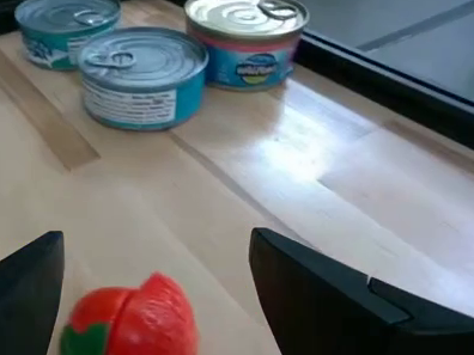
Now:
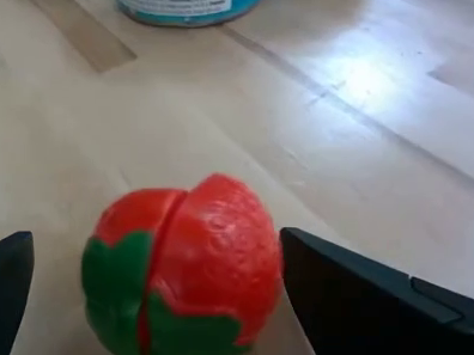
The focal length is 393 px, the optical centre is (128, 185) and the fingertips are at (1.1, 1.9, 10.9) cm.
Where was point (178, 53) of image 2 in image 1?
[133, 154]
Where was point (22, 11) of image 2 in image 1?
[3, 107]
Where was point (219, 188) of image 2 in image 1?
[156, 288]
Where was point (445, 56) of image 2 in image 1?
[330, 166]
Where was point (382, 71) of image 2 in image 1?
[285, 176]
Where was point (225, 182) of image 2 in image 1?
[160, 283]
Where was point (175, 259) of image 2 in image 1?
[123, 342]
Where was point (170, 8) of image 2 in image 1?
[126, 118]
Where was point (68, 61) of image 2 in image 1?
[42, 157]
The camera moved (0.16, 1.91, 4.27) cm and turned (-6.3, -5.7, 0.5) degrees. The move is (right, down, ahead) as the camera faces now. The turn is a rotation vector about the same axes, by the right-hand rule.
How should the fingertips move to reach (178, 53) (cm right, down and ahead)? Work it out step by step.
Match in image 1: (133, 154)
Lens distortion: small
With the camera's turn undone = (133, 154) rotated by (6.3, 5.7, -0.5) degrees = (172, 109)
Parallax in y = 109 - 53 = 56 px
Pixels from centre = 109 - 185 = -76 px
Depth = (focal length × move down - pixels from centre × move ahead) / parallax = (393 × 1.91 - (-76) × 4.27) / 56 = (750.63 - (-324.52)) / 56 = 1075.15 / 56 = 19.2 cm
Right of the camera = (x - centre x) × depth / focal length = (178 - 128) × 19.2 / 393 = 2.4 cm
Down from the camera = (y - centre y) × depth / focal length = (53 - 185) × 19.2 / 393 = -6.4 cm
From the fingertips = (right, down, depth) - fingertips = (2.4, -6.4, 19.2) - (1.1, 1.9, 10.9) = (1.3, -8.3, 8.3) cm
Between the fingers? no
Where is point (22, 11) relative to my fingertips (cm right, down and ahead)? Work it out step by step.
Match in image 1: (3, 107)
Lens distortion: small
With the camera's turn undone = (3, 107) rotated by (6.3, 5.7, -0.5) degrees = (41, 65)
Parallax in y = 65 - 11 = 54 px
Pixels from centre = 65 - 185 = -120 px
Depth = (focal length × move down - pixels from centre × move ahead) / parallax = (393 × 1.91 - (-120) × 4.27) / 54 = (750.63 - (-512.4)) / 54 = 1263.03 / 54 = 23.4 cm
Right of the camera = (x - centre x) × depth / focal length = (22 - 128) × 23.4 / 393 = -6.3 cm
Down from the camera = (y - centre y) × depth / focal length = (11 - 185) × 23.4 / 393 = -10.4 cm
From the fingertips = (right, down, depth) - fingertips = (-6.3, -10.4, 23.4) - (1.1, 1.9, 10.9) = (-7.4, -12.3, 12.5) cm
Between the fingers? no
